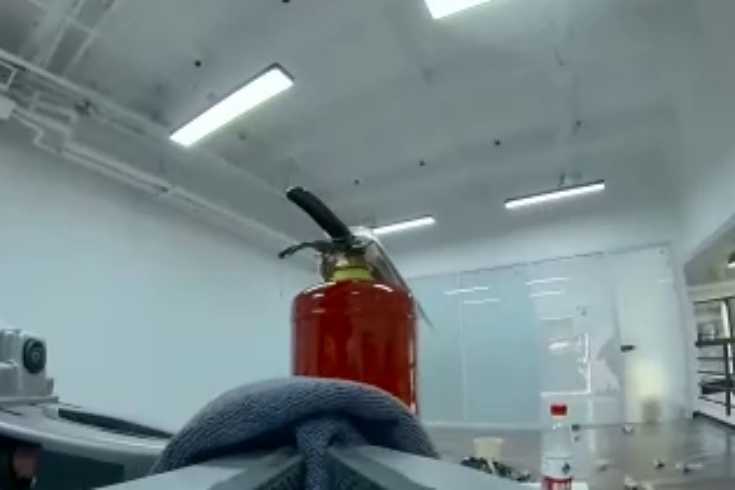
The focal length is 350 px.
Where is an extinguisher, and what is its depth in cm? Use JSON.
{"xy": [355, 344], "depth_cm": 30.2}
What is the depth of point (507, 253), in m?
4.987
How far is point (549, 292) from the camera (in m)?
4.494
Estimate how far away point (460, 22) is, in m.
2.527
